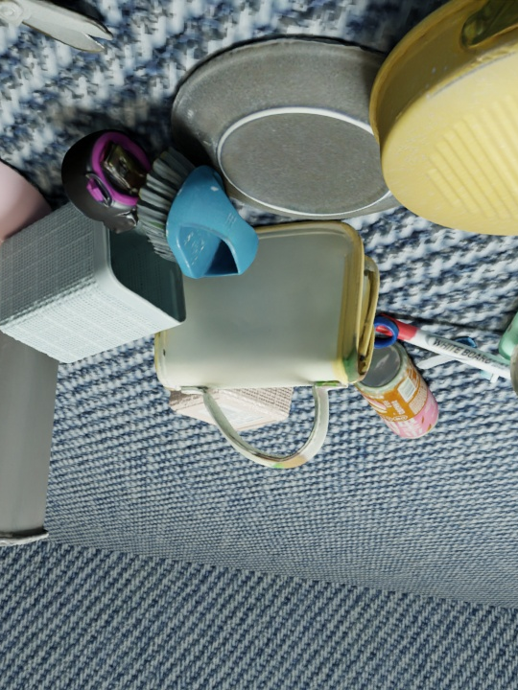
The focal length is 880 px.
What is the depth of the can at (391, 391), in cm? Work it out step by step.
Opposite edges: (374, 350), (434, 425)
Actual size across the line of sight ≈ 9.6 cm
Size in pixels = √((434 − 374)² + (425 − 350)²) = 96 px
Distance = focal length × actual size / size in pixels = 880 × 9.6 / 96 = 88.0 cm
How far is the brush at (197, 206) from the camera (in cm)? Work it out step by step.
Opposite edges: (148, 173), (245, 271)
Actual size across the line of sight ≈ 9.1 cm
Size in pixels = √((245 − 148)² + (271 − 173)²) = 138 px
Distance = focal length × actual size / size in pixels = 880 × 9.1 / 138 = 58.0 cm
